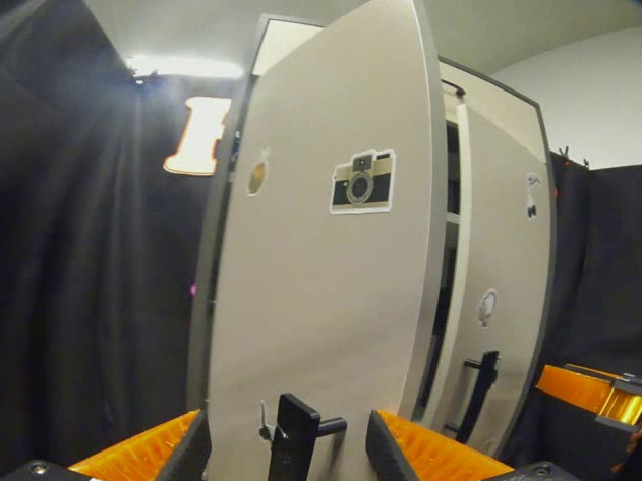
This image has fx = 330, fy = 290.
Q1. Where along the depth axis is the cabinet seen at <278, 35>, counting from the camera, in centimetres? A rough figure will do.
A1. 38 centimetres

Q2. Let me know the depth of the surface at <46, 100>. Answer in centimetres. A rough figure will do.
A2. 47 centimetres

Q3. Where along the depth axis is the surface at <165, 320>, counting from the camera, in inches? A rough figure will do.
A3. 32 inches

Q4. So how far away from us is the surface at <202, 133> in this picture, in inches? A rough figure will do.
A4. 36 inches

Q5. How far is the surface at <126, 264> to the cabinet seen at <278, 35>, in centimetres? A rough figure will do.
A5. 77 centimetres

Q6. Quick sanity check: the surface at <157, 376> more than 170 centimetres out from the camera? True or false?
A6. False

